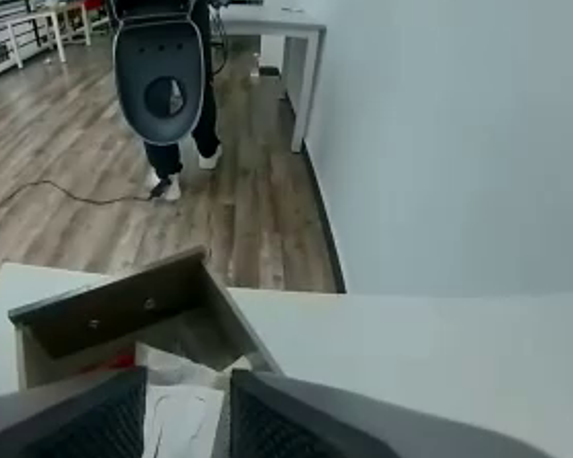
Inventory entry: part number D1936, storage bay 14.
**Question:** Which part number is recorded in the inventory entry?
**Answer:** The recorded part number is D1936.

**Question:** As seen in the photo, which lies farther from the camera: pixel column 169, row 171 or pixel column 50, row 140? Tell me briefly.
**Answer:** Pixel column 50, row 140 lies farther out.

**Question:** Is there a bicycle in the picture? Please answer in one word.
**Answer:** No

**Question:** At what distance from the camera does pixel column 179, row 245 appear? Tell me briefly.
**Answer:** Approximately 124 cm.

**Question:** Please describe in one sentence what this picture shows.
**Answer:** Two dark gripper fingers are positioned over an open box holding pale items on a white surface, while a person stands on a wood-patterned floor beyond it.

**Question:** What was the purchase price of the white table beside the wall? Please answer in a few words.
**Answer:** The photo cannot show that.

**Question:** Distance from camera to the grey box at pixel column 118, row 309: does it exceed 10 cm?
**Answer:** yes

